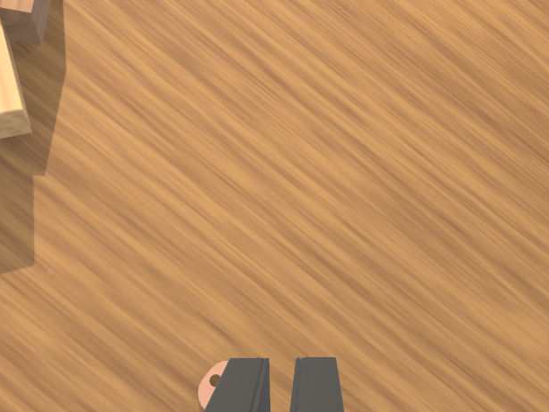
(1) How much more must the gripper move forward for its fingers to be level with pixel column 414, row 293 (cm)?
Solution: Approximately 10.0 cm.
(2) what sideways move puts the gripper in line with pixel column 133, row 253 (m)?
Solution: 0.056 m to the left.
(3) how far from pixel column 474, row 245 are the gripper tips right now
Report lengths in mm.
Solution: Approximately 134 mm.
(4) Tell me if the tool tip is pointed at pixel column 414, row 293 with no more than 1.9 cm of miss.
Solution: Nope.
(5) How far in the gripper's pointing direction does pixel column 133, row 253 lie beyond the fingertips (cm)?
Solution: Approximately 8.4 cm.
